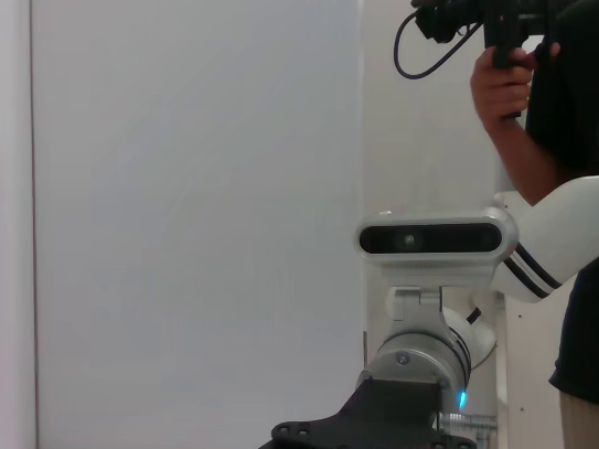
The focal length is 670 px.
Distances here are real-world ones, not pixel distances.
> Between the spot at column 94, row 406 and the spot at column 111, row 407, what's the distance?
approx. 2.1 cm
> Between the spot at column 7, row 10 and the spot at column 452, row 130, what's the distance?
approx. 92.3 cm
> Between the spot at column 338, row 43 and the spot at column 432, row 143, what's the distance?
approx. 68.7 cm
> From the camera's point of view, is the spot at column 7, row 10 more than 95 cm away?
no
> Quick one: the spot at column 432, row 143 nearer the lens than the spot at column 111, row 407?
no
